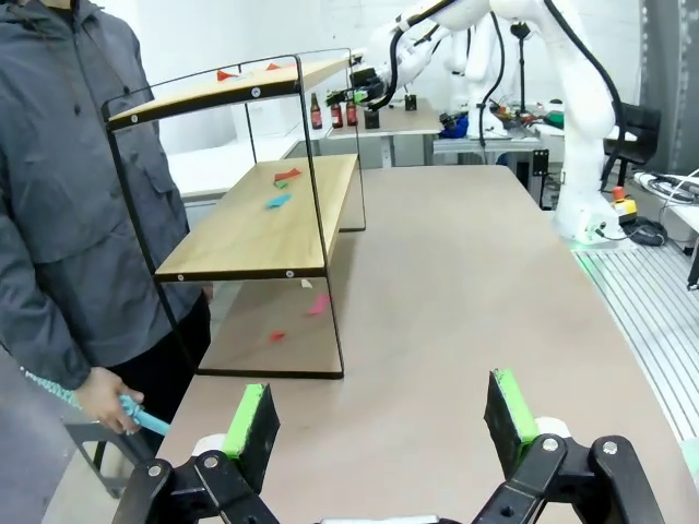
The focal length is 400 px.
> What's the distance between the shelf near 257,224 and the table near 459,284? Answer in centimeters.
32.7 cm.
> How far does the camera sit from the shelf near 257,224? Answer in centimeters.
49.3 cm.
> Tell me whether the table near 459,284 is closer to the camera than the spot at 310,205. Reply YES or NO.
NO.
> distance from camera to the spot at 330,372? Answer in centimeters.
47.3 cm.
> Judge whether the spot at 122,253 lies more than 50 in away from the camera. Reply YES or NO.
NO.
